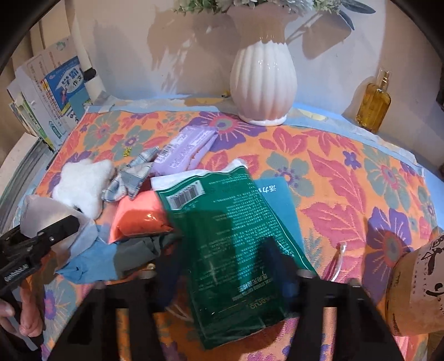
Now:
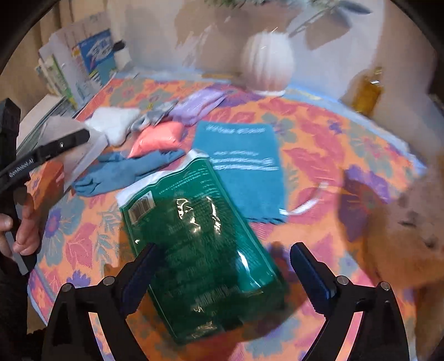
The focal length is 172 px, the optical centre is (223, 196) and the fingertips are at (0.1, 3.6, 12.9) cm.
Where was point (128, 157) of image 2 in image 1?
[109, 242]
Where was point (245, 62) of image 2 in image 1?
[238, 84]
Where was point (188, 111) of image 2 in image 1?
[174, 167]
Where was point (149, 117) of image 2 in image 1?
[124, 183]
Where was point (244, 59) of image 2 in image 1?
[236, 80]
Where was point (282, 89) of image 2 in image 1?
[284, 114]
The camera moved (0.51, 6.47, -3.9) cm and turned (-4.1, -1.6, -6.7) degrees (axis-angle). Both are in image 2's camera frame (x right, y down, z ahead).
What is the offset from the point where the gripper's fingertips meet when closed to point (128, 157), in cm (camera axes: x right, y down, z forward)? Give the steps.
Same point in image 1: (109, 242)
Lens distortion: too large to triangulate
Depth by eye ≈ 17.0 cm
Right of the camera ≈ -10.9 cm
Down from the camera ≈ -4.5 cm
From the fingertips = (right, down, depth) − fingertips = (-10.9, -4.5, 17.0) − (0.1, 3.6, 12.9) = (-11.0, -8.1, 4.1) cm
Is that point where the fingertips would close? no
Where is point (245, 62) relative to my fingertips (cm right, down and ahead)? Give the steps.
Same point in image 1: (238, 84)
Lens distortion: too large to triangulate
Depth by eye ≈ 20.8 cm
Right of the camera ≈ 3.4 cm
Down from the camera ≈ -21.2 cm
From the fingertips = (right, down, depth) − fingertips = (3.4, -21.2, 20.8) − (0.1, 3.6, 12.9) = (3.3, -24.8, 7.9) cm
Is that point where the fingertips would close? no
